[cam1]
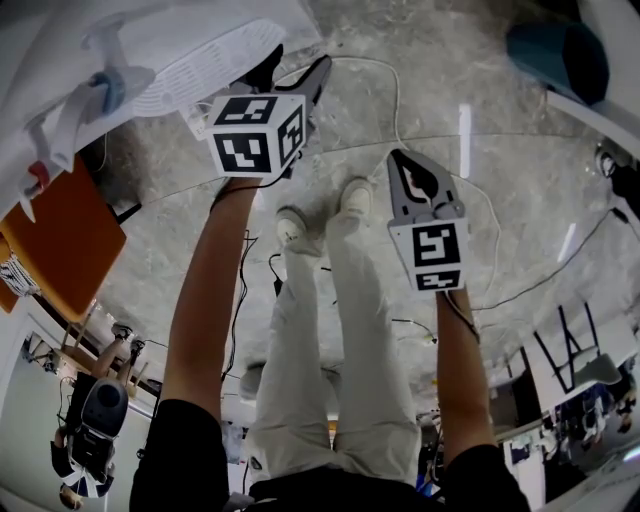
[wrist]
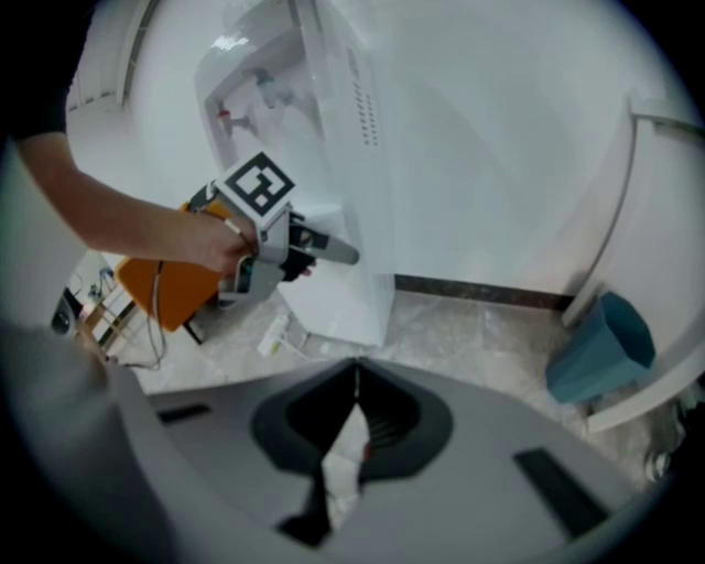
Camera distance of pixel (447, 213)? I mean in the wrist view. 0.437 m
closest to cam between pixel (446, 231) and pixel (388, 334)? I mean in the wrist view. Pixel (446, 231)
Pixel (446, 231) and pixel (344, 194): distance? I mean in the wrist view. 0.383 m
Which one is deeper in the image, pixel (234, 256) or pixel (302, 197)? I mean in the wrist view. Pixel (302, 197)
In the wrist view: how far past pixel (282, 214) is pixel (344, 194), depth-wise 0.080 m
